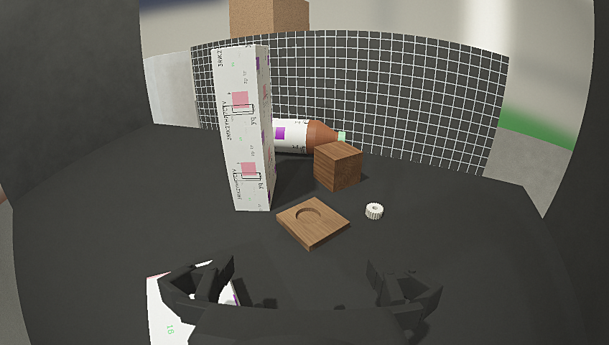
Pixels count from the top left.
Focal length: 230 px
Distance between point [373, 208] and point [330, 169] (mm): 83 millimeters
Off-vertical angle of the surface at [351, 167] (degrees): 0 degrees
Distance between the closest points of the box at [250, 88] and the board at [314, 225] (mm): 20 millimeters
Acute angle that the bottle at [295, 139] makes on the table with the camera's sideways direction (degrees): 12 degrees
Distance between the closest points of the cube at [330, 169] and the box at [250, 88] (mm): 61 millimeters
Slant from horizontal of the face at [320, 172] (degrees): 90 degrees
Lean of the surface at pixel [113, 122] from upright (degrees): 0 degrees
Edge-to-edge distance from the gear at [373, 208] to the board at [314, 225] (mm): 33 millimeters
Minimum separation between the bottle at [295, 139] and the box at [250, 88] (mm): 71 millimeters
